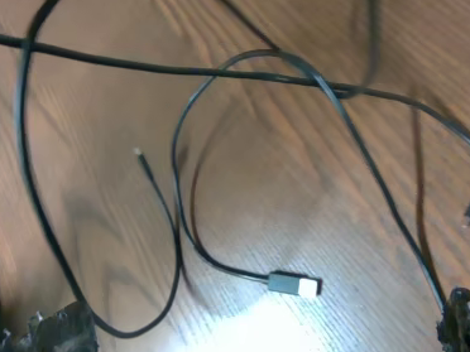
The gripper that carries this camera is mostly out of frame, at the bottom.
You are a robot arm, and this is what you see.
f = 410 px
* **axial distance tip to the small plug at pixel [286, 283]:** 0.19 meters.
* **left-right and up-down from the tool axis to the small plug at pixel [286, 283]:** Right by 0.02 meters, down by 0.13 meters.
